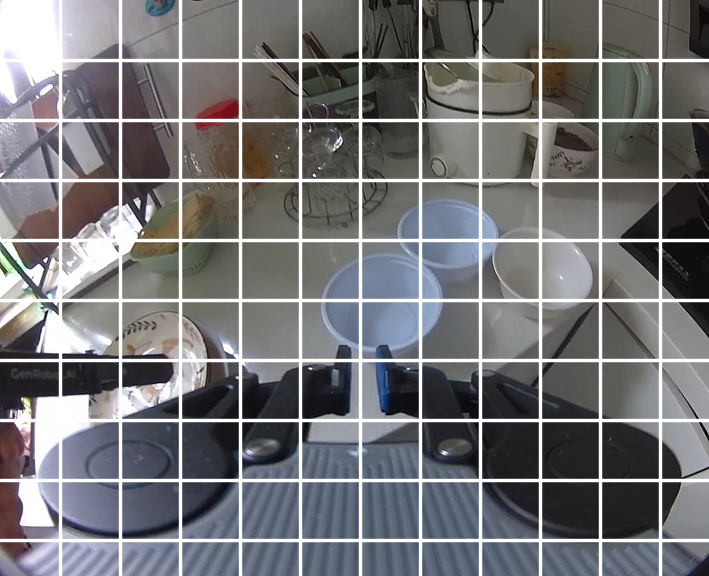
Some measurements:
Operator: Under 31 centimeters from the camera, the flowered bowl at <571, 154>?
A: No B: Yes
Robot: A
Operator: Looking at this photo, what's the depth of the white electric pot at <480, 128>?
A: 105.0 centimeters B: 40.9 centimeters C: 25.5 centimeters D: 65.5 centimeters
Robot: B
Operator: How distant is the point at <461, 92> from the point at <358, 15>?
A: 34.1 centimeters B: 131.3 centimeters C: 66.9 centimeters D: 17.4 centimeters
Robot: A
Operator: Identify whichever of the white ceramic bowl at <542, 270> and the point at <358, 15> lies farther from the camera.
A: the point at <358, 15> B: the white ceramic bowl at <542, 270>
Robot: A
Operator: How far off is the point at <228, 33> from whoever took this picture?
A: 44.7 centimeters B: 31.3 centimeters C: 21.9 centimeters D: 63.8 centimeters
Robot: A
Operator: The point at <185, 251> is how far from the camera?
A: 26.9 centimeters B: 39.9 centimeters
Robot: B
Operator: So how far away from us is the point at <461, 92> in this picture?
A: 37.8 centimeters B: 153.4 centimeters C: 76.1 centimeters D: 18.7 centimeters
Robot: A
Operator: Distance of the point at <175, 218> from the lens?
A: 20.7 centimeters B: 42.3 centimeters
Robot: B
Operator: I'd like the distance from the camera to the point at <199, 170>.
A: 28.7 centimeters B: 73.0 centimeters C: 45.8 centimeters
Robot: C
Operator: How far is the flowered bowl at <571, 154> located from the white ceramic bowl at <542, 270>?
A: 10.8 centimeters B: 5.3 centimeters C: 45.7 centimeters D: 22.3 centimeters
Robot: D
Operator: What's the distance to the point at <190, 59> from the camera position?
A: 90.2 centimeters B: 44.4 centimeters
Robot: B
